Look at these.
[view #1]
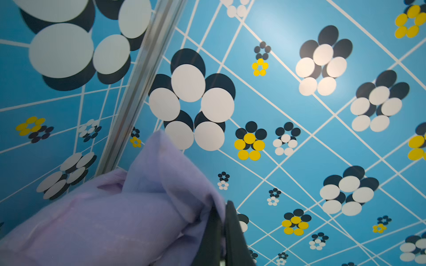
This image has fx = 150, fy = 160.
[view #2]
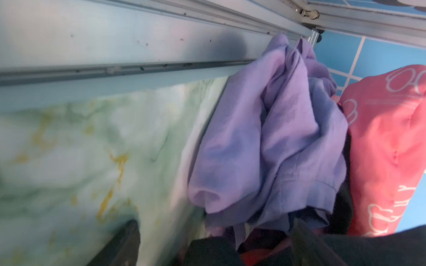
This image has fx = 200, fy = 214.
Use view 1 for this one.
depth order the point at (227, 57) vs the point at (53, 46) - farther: point at (227, 57)
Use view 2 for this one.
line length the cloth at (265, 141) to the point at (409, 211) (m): 0.431
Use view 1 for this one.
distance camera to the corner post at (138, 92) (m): 0.374
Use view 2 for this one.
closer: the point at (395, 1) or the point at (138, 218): point at (138, 218)
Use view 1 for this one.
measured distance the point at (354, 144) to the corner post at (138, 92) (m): 0.569
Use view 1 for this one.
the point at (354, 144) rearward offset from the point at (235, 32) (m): 0.057
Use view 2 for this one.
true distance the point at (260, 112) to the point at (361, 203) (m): 0.135
